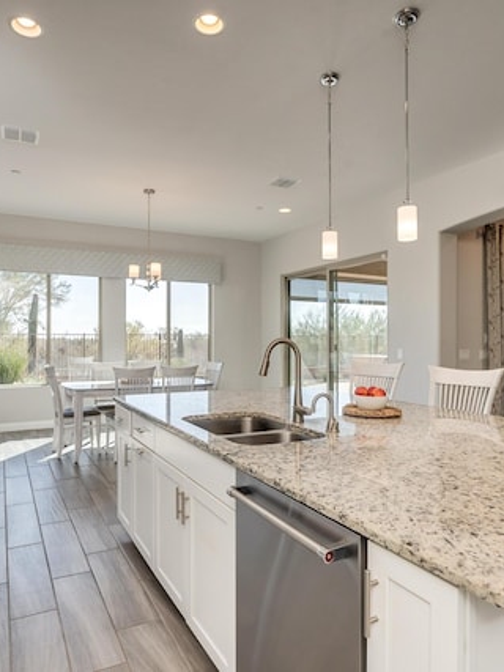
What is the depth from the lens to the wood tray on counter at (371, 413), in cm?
223.9
